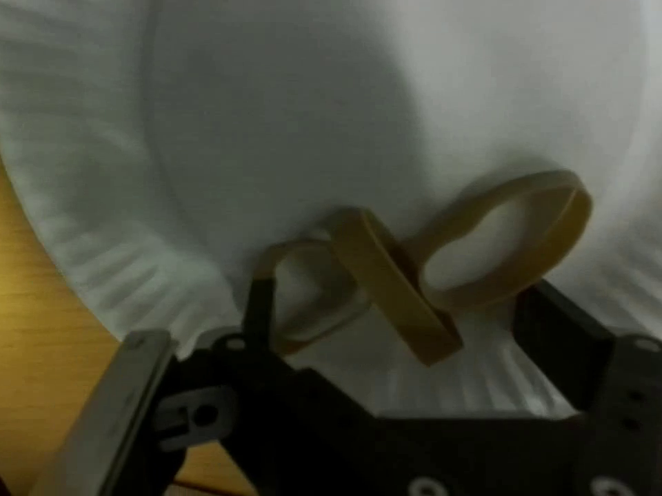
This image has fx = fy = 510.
| camera depth of the point at column 336, row 207 | 0.16 meters |
| the point at column 27, row 258 depth from viewpoint | 0.18 meters |
| camera-to-white paper plate at column 74, row 172 distance | 0.15 meters |
| farther item, the point at column 143, row 360 vs the point at column 240, row 295 | The point at column 240, row 295 |
